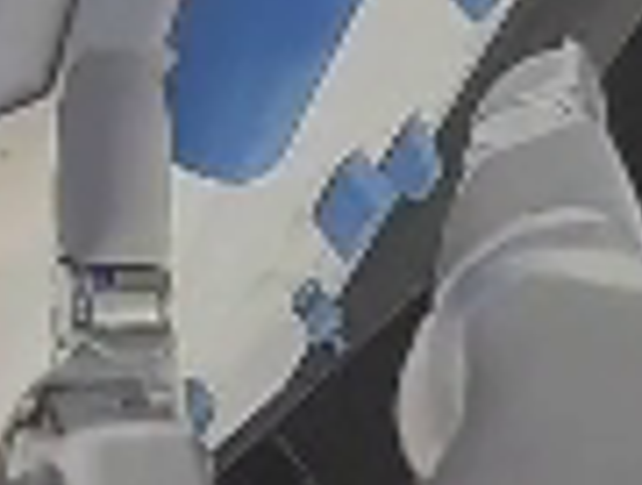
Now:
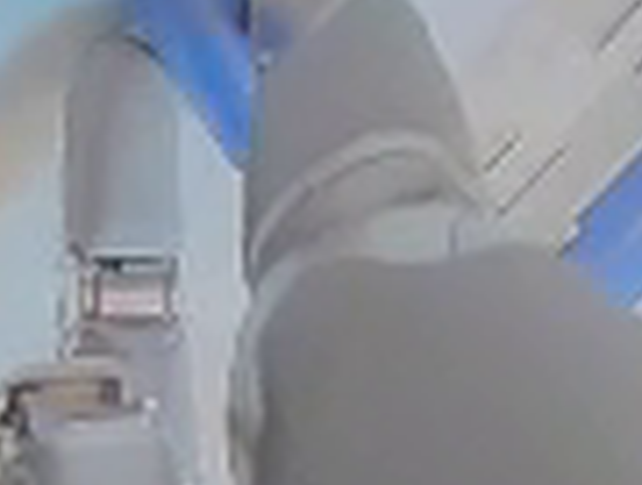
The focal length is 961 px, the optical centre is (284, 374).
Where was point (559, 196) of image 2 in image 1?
[124, 23]
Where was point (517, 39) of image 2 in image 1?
out of view
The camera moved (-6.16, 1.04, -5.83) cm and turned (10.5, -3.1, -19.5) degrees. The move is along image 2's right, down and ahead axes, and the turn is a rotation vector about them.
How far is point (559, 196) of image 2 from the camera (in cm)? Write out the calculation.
In image 1: (124, 23)
Lens distortion: too large to triangulate
Depth ≈ 19.2 cm
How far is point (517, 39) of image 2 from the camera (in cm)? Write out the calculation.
In image 1: out of view, so can't triangulate
Depth ≈ 16.2 cm
